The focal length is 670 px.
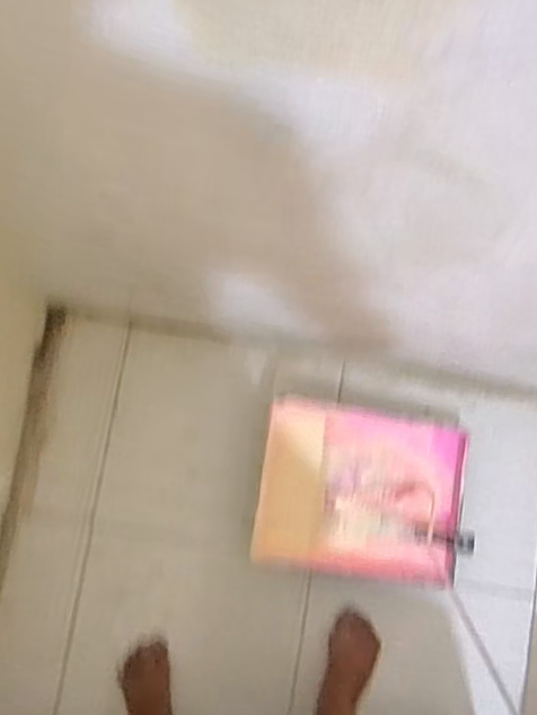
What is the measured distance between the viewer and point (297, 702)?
114.2 centimetres

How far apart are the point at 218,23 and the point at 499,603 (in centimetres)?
112.2

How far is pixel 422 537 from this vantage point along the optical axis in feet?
3.753

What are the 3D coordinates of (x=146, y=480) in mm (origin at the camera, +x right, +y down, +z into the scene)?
(-226, 231, 1249)

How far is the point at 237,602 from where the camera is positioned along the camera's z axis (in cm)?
119.4

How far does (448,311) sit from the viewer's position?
1.219 metres

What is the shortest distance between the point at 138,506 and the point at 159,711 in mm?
355

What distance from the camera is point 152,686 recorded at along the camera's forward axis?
1141 millimetres

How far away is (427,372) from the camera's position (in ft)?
4.105

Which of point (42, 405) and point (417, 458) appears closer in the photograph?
point (417, 458)

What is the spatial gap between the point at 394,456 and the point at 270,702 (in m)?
0.487

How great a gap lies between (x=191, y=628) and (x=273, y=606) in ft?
0.513

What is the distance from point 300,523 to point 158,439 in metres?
0.313

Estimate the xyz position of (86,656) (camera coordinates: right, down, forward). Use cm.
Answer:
(-32.5, 53.7, 119.0)

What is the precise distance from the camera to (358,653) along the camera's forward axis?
3.752 feet

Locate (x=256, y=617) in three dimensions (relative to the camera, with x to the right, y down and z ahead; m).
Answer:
(-0.021, 0.469, 1.183)

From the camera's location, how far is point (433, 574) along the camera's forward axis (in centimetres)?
113.4

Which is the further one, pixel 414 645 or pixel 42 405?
pixel 42 405

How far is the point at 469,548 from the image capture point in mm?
1126

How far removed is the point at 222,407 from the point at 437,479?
0.415m
